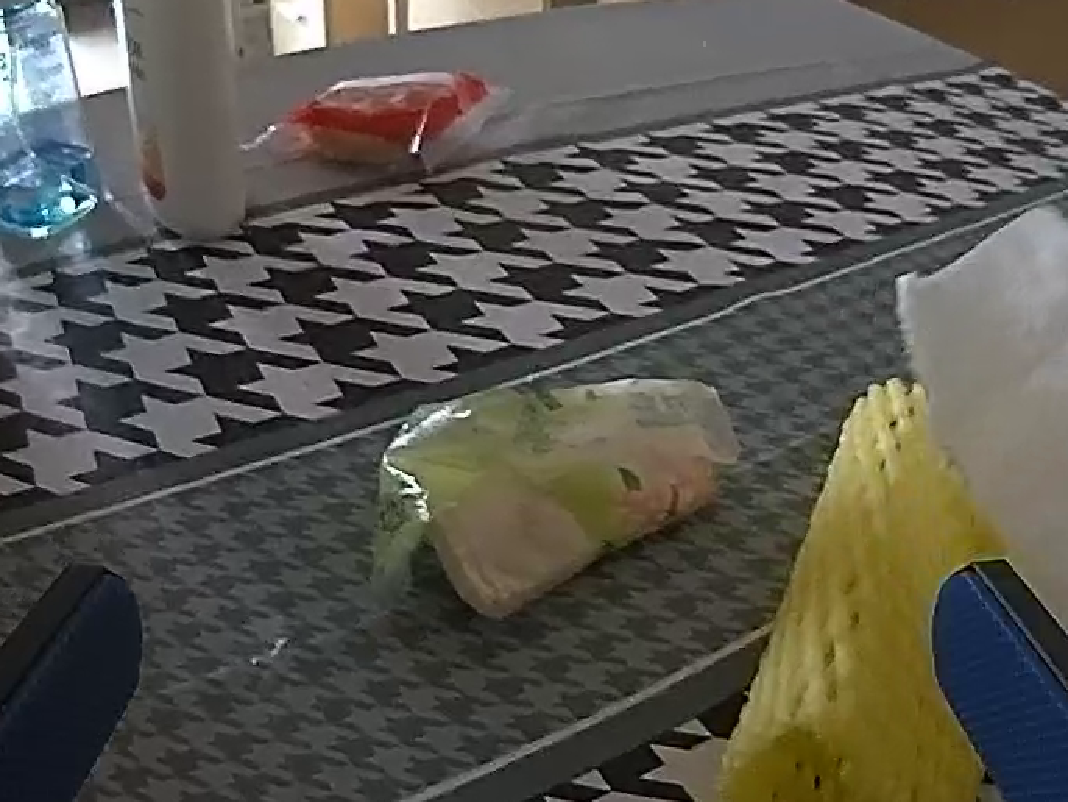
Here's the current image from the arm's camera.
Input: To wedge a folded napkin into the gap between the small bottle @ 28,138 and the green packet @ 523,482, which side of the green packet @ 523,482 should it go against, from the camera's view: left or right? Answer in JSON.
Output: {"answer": "left"}
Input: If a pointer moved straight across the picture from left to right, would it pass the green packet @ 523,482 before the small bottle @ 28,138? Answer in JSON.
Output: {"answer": "no"}
